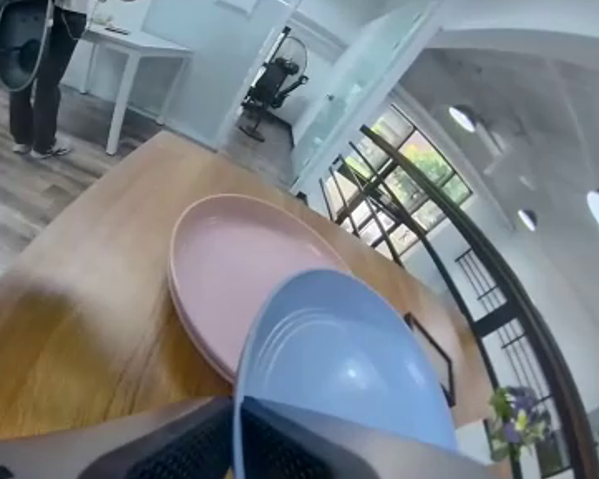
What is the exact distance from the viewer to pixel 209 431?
7.4cm

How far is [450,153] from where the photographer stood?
494.9cm

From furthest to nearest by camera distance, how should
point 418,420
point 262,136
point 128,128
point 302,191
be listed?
point 262,136, point 302,191, point 128,128, point 418,420

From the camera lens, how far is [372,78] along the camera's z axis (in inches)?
88.78

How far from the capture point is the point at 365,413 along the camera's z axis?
0.161 metres

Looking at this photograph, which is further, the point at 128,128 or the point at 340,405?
the point at 128,128

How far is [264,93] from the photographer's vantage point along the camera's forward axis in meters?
3.830

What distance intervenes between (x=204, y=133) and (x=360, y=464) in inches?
105.51

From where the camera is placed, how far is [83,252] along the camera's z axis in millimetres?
168

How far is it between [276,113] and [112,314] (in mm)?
5067

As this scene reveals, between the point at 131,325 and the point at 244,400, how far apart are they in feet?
0.410

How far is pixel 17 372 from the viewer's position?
0.262 ft

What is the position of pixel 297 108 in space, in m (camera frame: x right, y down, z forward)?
(0.043, -2.422, 4.571)

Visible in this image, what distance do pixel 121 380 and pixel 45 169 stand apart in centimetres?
164.0

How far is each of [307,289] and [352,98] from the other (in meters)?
2.749

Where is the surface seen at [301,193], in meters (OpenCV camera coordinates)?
(0.024, -0.497, 2.747)

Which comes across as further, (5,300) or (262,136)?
(262,136)

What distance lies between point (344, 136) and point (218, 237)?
2431 mm

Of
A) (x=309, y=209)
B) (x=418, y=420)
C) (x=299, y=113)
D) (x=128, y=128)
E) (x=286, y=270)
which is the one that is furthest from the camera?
(x=299, y=113)

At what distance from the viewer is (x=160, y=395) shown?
136 mm

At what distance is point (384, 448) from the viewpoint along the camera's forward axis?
0.208ft

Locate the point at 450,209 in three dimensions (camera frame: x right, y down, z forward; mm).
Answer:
(740, -159, 1215)

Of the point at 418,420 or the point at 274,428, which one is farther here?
the point at 418,420
